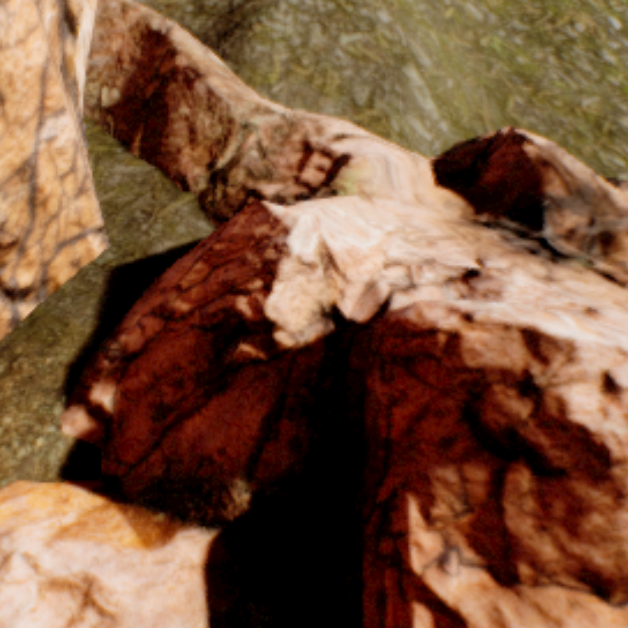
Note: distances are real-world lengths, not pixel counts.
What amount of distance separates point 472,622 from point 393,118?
1744 cm

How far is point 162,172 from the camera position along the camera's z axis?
21.9 metres

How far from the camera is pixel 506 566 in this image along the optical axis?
12.2 m

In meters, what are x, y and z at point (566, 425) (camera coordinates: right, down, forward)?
(3.78, 1.64, 12.23)

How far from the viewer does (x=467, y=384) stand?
1254 cm

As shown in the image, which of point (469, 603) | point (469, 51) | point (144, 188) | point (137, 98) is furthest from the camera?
point (469, 51)

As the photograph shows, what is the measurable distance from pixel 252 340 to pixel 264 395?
113cm

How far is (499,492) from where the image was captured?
12.5 m

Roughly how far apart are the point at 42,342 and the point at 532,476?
11.2 meters

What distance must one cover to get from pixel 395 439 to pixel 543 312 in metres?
3.27

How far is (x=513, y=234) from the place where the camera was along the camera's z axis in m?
21.2

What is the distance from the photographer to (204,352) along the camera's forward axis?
15660 millimetres

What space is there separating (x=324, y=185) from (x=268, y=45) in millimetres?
7812

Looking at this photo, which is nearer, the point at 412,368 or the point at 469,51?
the point at 412,368

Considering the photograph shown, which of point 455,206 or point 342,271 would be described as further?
point 455,206

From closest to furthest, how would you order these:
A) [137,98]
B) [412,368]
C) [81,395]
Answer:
[412,368], [81,395], [137,98]

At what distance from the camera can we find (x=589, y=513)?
1210 centimetres

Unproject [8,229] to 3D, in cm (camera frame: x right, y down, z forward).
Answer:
(-693, -193, 1576)

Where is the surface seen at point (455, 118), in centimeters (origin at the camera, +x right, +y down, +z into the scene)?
(494, -714, 2692)

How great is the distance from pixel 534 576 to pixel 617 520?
4.85ft

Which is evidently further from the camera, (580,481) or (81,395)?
(81,395)

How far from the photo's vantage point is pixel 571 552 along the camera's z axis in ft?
39.8

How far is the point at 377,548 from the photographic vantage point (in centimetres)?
1280
